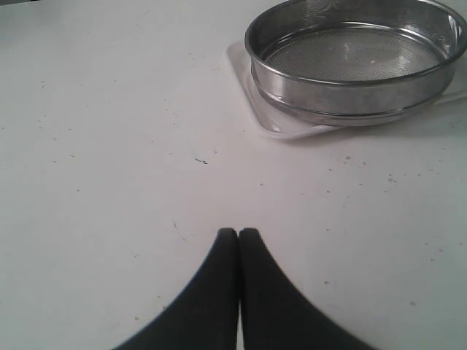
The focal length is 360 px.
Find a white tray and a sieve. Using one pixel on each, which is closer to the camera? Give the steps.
White tray: pixel (271, 122), depth ≈ 35.4 cm
Sieve: pixel (336, 62), depth ≈ 40.5 cm
Comparison: 35.4 < 40.5
Closer: white tray
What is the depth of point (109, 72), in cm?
45.9
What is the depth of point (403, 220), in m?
0.262
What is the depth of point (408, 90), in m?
0.290
